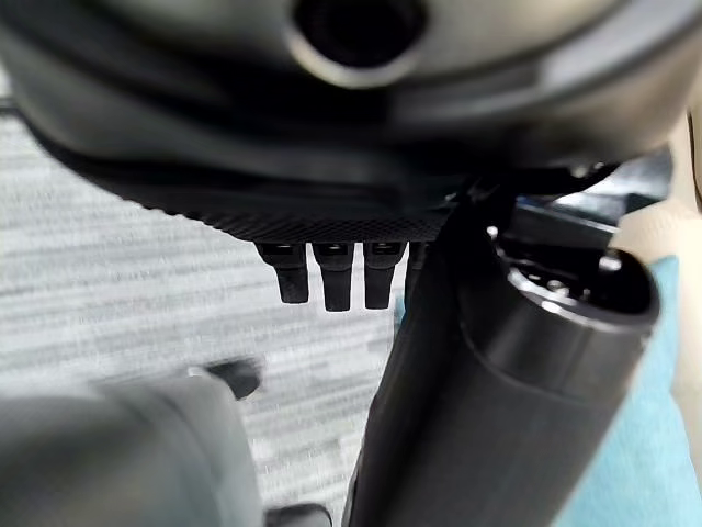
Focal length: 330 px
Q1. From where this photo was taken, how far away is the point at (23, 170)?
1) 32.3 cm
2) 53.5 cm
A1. 2

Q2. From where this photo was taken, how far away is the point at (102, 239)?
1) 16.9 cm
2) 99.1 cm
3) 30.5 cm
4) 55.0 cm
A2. 4

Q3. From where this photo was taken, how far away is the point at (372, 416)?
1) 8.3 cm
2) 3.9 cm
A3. 1

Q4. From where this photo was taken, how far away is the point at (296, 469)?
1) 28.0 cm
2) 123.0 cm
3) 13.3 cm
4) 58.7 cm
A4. 4

